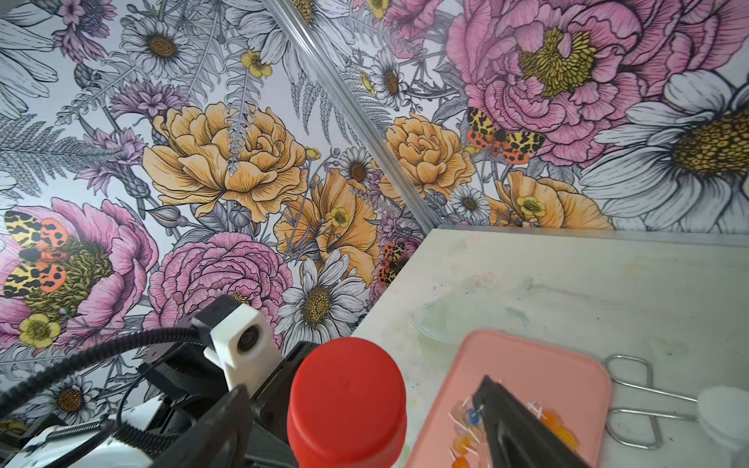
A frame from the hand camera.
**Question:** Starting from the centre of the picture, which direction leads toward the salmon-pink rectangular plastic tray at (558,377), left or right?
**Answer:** right

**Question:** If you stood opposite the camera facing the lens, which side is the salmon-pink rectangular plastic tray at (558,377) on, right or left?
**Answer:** left

